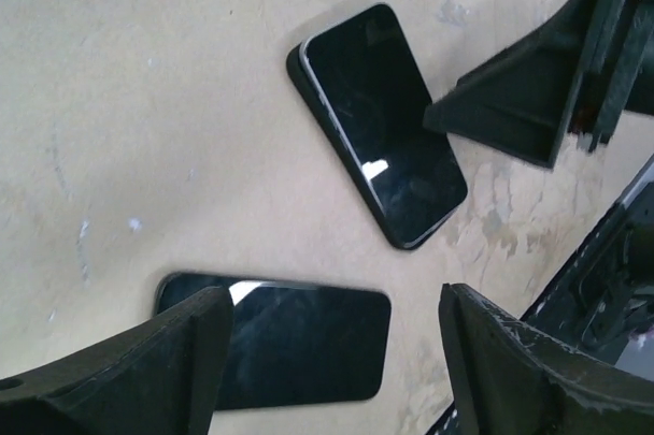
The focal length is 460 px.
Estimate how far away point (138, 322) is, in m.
0.224
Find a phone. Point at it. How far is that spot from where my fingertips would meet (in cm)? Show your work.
Where the fingertips would meet: at (337, 295), depth ≈ 14.8 cm
Phone: at (353, 68), depth ≈ 28.0 cm
Forward = object depth - fingertip depth = 28.0 - 14.8 = 13.2 cm
Right of the fingertips ≈ 0.3 cm
Down from the fingertips ≈ -11.5 cm
Total distance = √(forward² + right² + down²) = √(13.2² + 0.3² + (-11.5)²) = 17.5 cm
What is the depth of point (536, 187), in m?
0.405
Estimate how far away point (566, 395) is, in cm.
6.4
